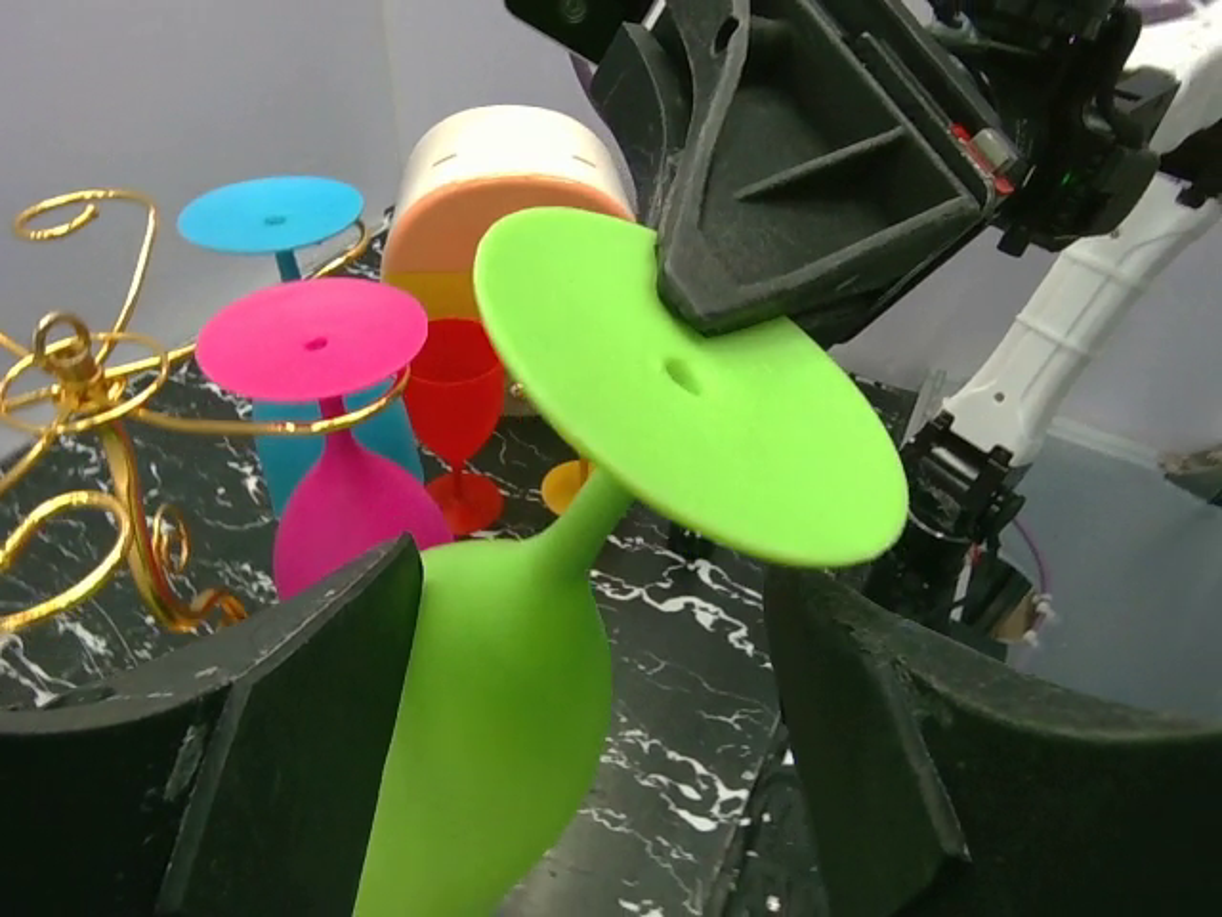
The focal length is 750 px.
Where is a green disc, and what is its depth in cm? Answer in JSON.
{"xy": [739, 430], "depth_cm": 10.8}
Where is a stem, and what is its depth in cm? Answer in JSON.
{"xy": [575, 539], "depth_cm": 13.2}
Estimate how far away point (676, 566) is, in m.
0.623
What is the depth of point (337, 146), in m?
0.929
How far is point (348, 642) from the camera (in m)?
0.108
